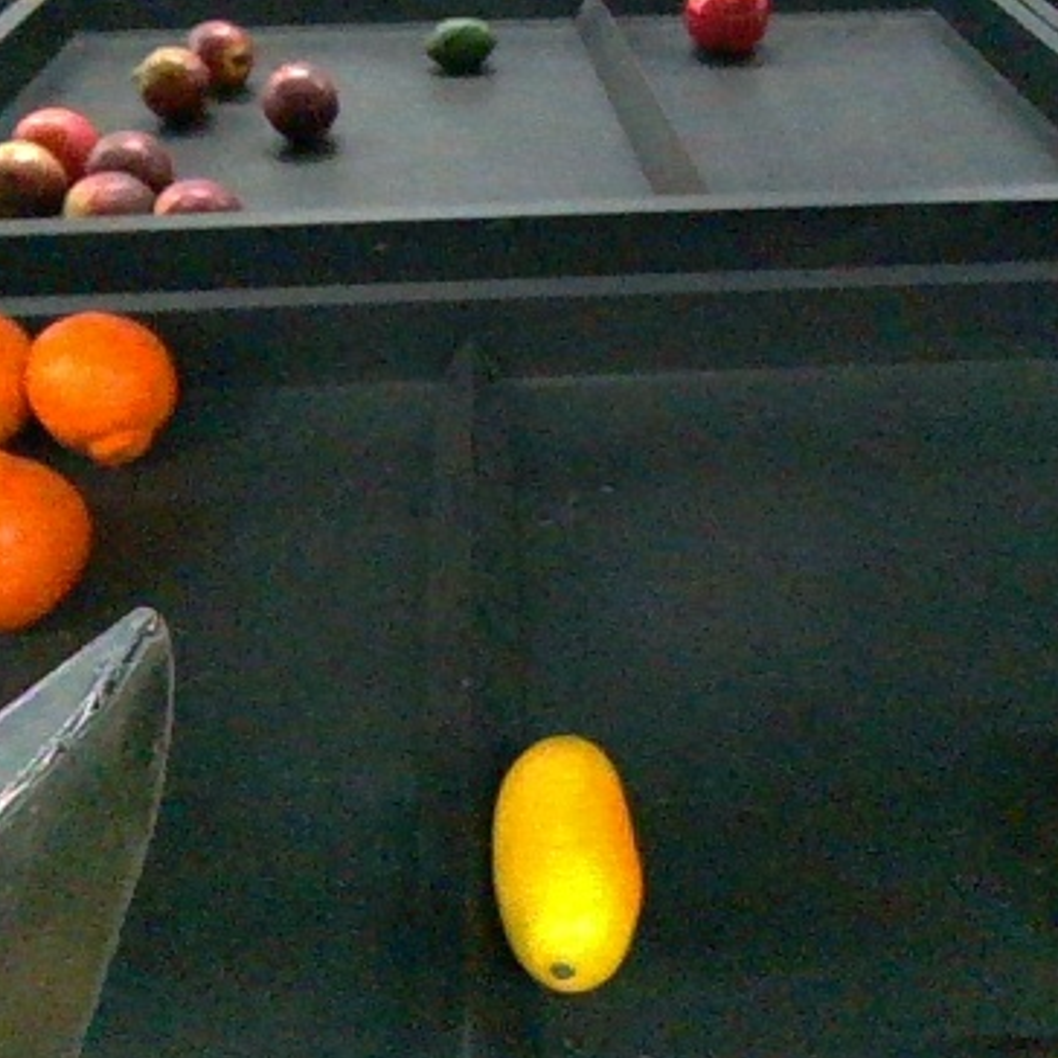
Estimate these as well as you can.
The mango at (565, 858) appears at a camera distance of 469 mm.
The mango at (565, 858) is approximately 63 mm in width.
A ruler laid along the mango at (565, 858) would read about 107 mm.
